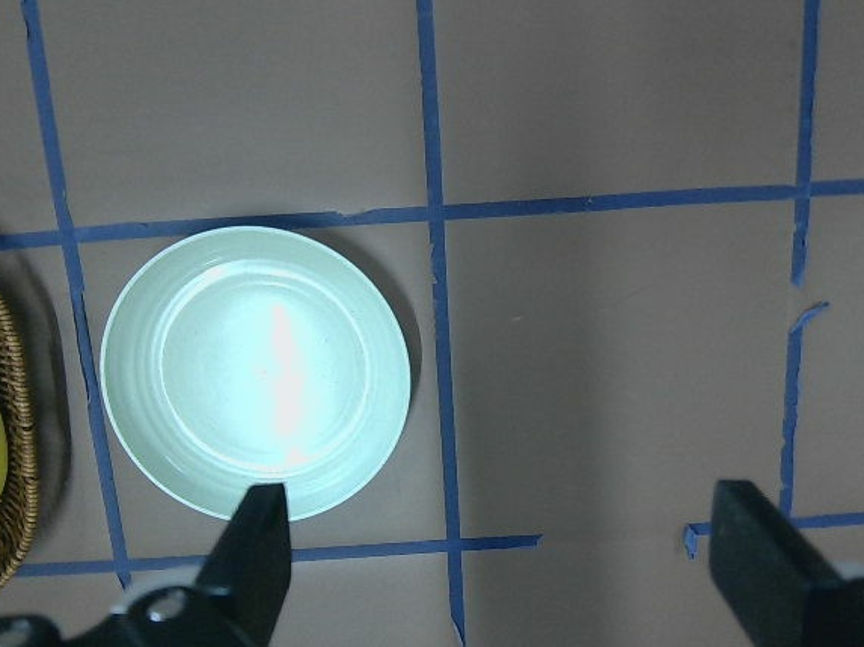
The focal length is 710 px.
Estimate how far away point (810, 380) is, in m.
0.487
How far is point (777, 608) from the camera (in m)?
0.116
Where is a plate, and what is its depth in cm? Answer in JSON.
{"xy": [257, 359], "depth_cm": 46.7}
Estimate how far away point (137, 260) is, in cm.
45.6
